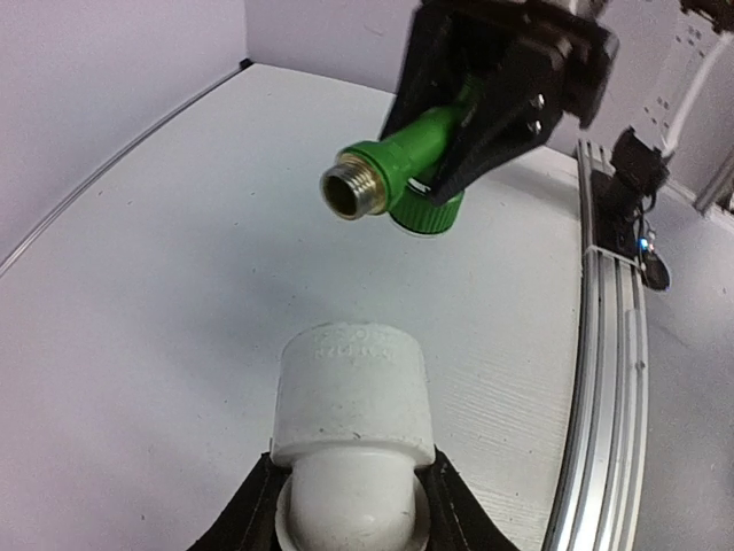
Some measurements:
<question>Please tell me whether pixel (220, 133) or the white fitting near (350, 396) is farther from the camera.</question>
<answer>pixel (220, 133)</answer>
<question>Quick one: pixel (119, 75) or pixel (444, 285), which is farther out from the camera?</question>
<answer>pixel (119, 75)</answer>
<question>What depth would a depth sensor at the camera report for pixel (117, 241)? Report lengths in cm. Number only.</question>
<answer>43.3</answer>
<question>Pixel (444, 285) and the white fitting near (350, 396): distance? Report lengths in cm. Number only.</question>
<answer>36.9</answer>
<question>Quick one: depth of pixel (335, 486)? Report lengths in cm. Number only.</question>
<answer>6.5</answer>
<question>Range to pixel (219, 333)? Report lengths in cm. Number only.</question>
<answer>37.2</answer>
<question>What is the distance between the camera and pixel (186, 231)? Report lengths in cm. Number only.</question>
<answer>45.1</answer>
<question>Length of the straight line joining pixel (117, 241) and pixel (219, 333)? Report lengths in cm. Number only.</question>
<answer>20.4</answer>
